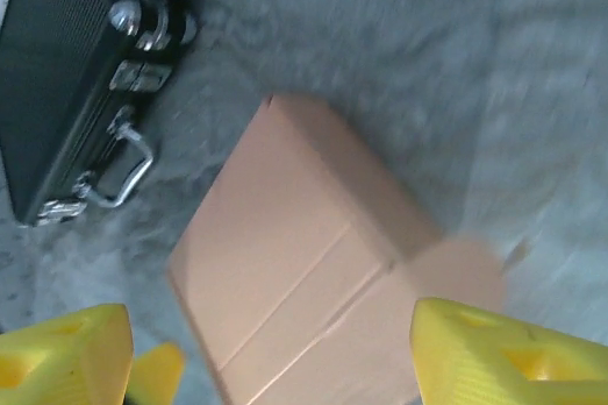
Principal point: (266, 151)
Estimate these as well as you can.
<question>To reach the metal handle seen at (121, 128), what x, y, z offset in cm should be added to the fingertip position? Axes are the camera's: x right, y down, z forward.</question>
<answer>-11.7, -5.4, 26.8</answer>
